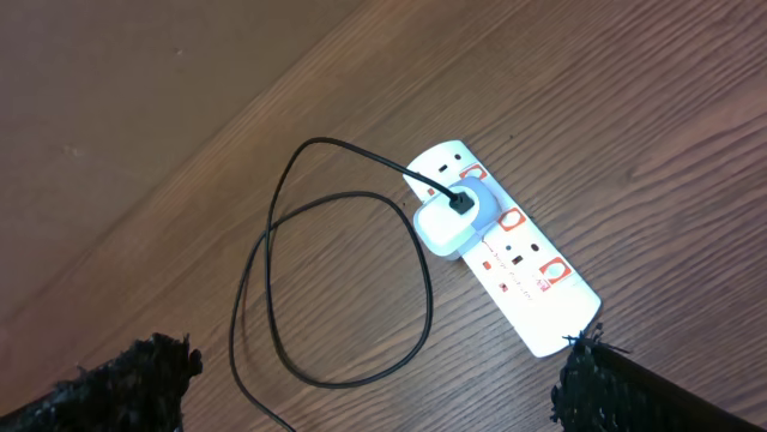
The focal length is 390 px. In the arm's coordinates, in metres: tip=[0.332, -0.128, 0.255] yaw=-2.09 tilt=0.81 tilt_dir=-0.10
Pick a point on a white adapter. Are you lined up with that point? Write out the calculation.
White adapter: at (447, 222)
Spot straight below the gripper: (504, 341)
Gap right in the image ≈ -0.031 m
Gap up in the image ≈ 0.093 m
Image right, in the arm's axes = (cos(yaw), sin(yaw)) = (cos(-2.09), sin(-2.09)) = (-0.496, -0.868)
Image up, in the arm's axes = (-sin(yaw), cos(yaw)) = (0.868, -0.496)
Move = gap right × image right + gap up × image up = -0.031 × (-0.496, -0.868) + 0.093 × (0.868, -0.496) = (0.096, -0.019) m
Goal = tip + move = (0.332, -0.128) + (0.096, -0.019) = (0.428, -0.147) m
Length of the move = √(0.096² + (-0.019)²) = 0.098 m
Lined up (within 0.02 m)? 0.098 ≥ 0.02, so no
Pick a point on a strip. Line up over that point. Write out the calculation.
Strip: at (509, 253)
Spot straight below the gripper: (504, 341)
Gap right in the image ≈ 0.013 m
Gap up in the image ≈ 0.070 m
Image right, in the arm's axes = (cos(yaw), sin(yaw)) = (cos(-2.09), sin(-2.09)) = (-0.496, -0.868)
Image up, in the arm's axes = (-sin(yaw), cos(yaw)) = (0.868, -0.496)
Move = gap right × image right + gap up × image up = 0.013 × (-0.496, -0.868) + 0.070 × (0.868, -0.496) = (0.054, -0.046) m
Goal = tip + move = (0.332, -0.128) + (0.054, -0.046) = (0.386, -0.174) m
Length of the move = √(0.054² + (-0.046)²) = 0.071 m
Lined up to begin with (within 0.02 m)? 0.071 ≥ 0.02, so no
